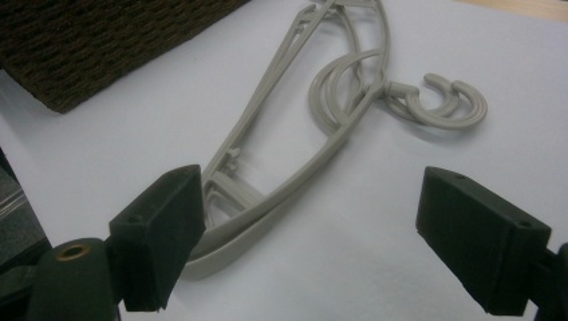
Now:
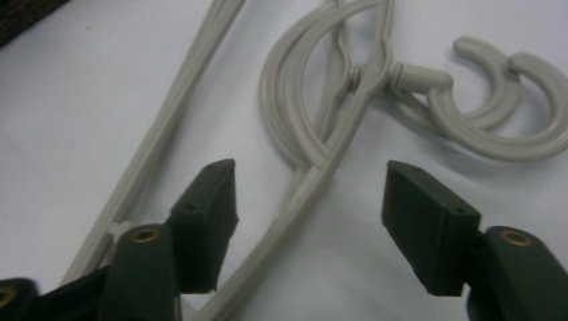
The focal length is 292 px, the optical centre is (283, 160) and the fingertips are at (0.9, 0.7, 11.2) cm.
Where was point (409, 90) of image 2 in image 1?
[395, 96]
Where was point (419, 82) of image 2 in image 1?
[401, 90]
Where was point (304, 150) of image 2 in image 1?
[336, 121]
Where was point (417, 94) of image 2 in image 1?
[400, 98]
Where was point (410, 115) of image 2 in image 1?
[398, 111]
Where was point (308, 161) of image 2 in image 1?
[338, 125]
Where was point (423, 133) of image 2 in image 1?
[405, 121]
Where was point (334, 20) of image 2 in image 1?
[353, 60]
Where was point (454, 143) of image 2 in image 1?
[423, 126]
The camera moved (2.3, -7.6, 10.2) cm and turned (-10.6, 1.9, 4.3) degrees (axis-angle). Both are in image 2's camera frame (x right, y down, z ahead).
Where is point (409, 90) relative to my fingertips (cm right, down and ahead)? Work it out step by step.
Same point in image 1: (395, 96)
Lens distortion: small
Corrected for the turn = (395, 96) rotated by (10.6, -1.9, -4.3) degrees = (383, 29)
Parallax in y = 29 - 90 = -61 px
Pixels from centre = 29 - 160 = -131 px
Depth = (focal length · move down - pixels from centre · move ahead) / parallax = (292 · (-7.6) - (-131) · 10.2) / (-61) = (-2219.2 - (-1336.2)) / (-61) = -883 / (-61) = 14.5 cm
Right of the camera = (x - centre x) · depth / focal length = (409 - 283) · 14.5 / 292 = 6.3 cm
Down from the camera = (y - centre y) · depth / focal length = (90 - 160) · 14.5 / 292 = -3.5 cm
Offset = (right, down, depth) - fingertips = (6.3, -3.5, 14.5) - (0.9, 0.7, 11.2) = (5.4, -4.2, 3.3) cm
Between the fingers? no
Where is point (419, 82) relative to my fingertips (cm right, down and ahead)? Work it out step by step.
Same point in image 1: (401, 90)
Lens distortion: small
Corrected for the turn = (401, 90) rotated by (10.6, -1.9, -4.3) degrees = (389, 22)
Parallax in y = 22 - 82 = -60 px
Pixels from centre = 22 - 160 = -138 px
Depth = (focal length · move down - pixels from centre · move ahead) / parallax = (292 · (-7.6) - (-138) · 10.2) / (-60) = (-2219.2 - (-1407.6)) / (-60) = -811.6 / (-60) = 13.5 cm
Right of the camera = (x - centre x) · depth / focal length = (419 - 283) · 13.5 / 292 = 6.3 cm
Down from the camera = (y - centre y) · depth / focal length = (82 - 160) · 13.5 / 292 = -3.6 cm
Offset = (right, down, depth) - fingertips = (6.3, -3.6, 13.5) - (0.9, 0.7, 11.2) = (5.4, -4.3, 2.3) cm
Between the fingers? no
